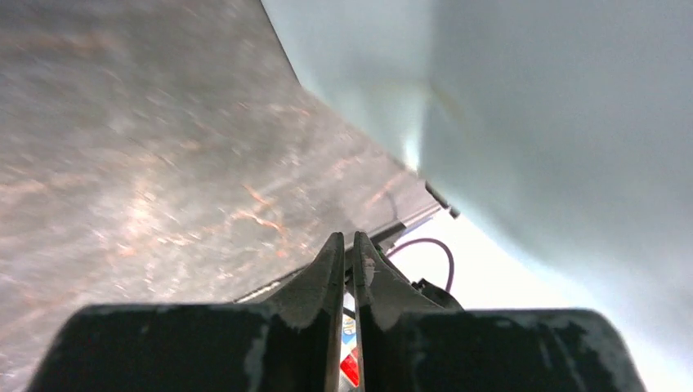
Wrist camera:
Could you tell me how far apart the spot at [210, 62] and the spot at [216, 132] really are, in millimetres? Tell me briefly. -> About 28 mm apart.
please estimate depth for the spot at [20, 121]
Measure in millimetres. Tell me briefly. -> Close to 79 mm.
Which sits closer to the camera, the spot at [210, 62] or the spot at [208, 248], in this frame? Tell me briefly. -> the spot at [210, 62]
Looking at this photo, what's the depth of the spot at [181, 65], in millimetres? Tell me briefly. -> Around 97 mm.
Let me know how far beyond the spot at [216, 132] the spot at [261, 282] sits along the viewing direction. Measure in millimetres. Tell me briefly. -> Just about 140 mm.
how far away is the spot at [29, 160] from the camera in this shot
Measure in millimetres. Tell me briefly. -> 86 mm.
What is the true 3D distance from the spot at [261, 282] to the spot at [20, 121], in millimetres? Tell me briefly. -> Estimated: 203 mm.
